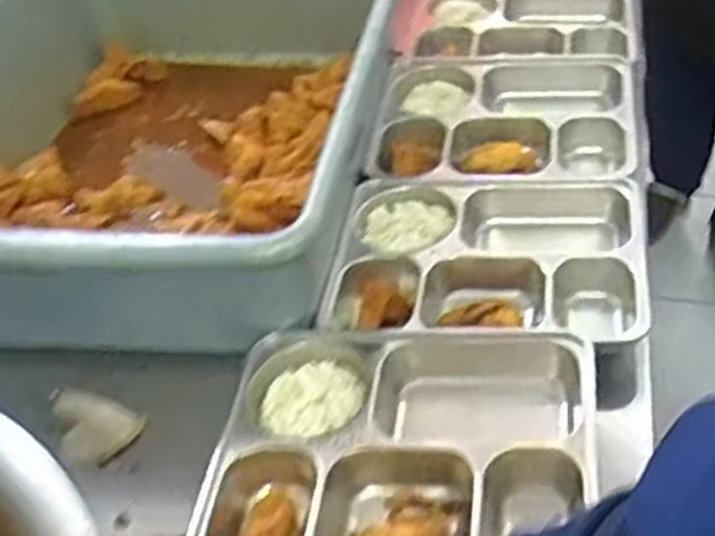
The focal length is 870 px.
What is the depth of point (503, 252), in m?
0.831
